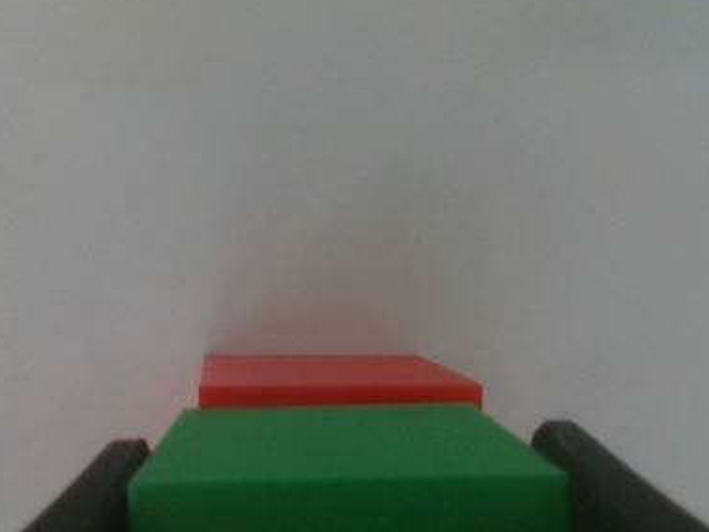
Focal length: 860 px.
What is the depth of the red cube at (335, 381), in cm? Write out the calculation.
True size ≈ 5.9 cm
Opposite edges: (199, 381), (472, 381)
Size in the image = 472 − 199 = 273 px
Distance from the camera = focal length × true size / size in the image = 860 × 5.9 / 273 = 18.6 cm
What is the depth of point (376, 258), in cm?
19.6
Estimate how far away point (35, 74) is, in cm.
18.7
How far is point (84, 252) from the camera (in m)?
0.189
